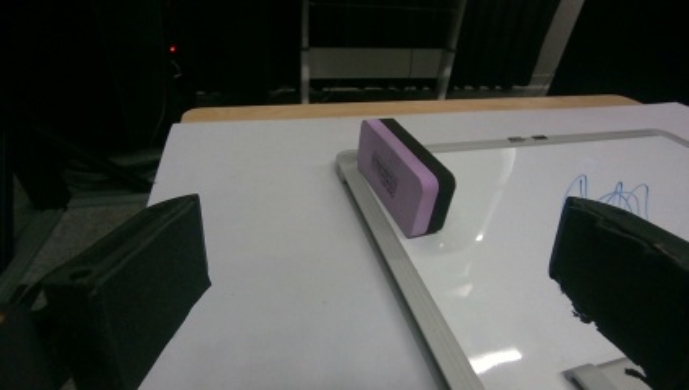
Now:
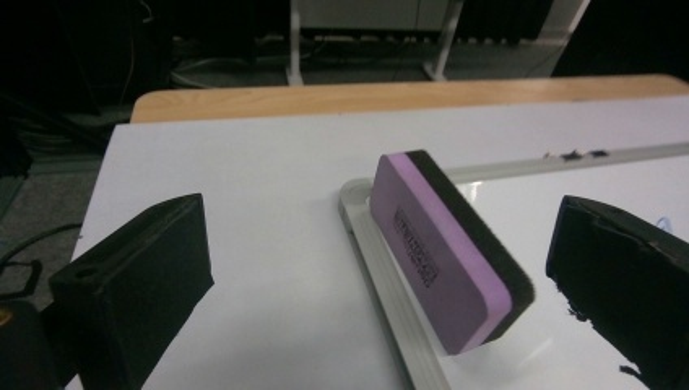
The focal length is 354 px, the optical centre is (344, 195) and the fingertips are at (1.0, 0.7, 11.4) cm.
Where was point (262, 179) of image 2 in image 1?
[279, 154]
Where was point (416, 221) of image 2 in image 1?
[383, 154]
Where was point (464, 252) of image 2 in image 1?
[411, 161]
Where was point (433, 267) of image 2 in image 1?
[394, 180]
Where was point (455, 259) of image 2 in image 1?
[405, 165]
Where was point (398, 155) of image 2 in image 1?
[374, 120]
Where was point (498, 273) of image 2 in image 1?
[432, 172]
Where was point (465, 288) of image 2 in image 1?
[411, 181]
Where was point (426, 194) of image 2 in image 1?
[390, 137]
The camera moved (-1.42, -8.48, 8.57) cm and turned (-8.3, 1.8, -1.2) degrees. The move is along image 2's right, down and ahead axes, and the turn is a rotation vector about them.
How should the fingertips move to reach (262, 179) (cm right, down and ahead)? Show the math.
In image 1: (279, 154)
Lens distortion: small
Without the rotation = (279, 154) rotated by (8.3, -1.8, 1.2) degrees = (267, 99)
Disparity in y = 99 − 179 = -80 px
Pixels from centre = 99 − 195 = -96 px
Depth = (focal length × move down − pixels from centre × move ahead) ÷ disparity = (354 × (-8.48) − (-96) × 8.57) ÷ (-80) = (-3001.92 − (-822.72)) ÷ (-80) = -2179.2 ÷ (-80) = 27.2 cm
Right of the camera = (x − centre x) × depth ÷ focal length = (262 − 344) × 27.2 ÷ 354 = -6.3 cm
Down from the camera = (y − centre y) × depth ÷ focal length = (179 − 195) × 27.2 ÷ 354 = -1.2 cm
Offset = (right, down, depth) − fingertips = (-6.3, -1.2, 27.2) − (1.0, 0.7, 11.4) = (-7.3, -1.9, 15.8) cm
Between the fingers? no
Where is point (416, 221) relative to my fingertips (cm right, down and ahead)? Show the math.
In image 1: (383, 154)
Lens distortion: small
Without the rotation = (383, 154) rotated by (8.3, -1.8, 1.2) degrees = (374, 102)
Disparity in y = 102 − 221 = -119 px
Pixels from centre = 102 − 195 = -93 px
Depth = (focal length × move down − pixels from centre × move ahead) ÷ disparity = (354 × (-8.48) − (-93) × 8.57) ÷ (-119) = (-3001.92 − (-797.01)) ÷ (-119) = -2204.91 ÷ (-119) = 18.5 cm
Right of the camera = (x − centre x) × depth ÷ focal length = (416 − 344) × 18.5 ÷ 354 = 3.8 cm
Down from the camera = (y − centre y) × depth ÷ focal length = (221 − 195) × 18.5 ÷ 354 = 1.4 cm
Offset = (right, down, depth) − fingertips = (3.8, 1.4, 18.5) − (1.0, 0.7, 11.4) = (2.8, 0.7, 7.1) cm
Between the fingers? no
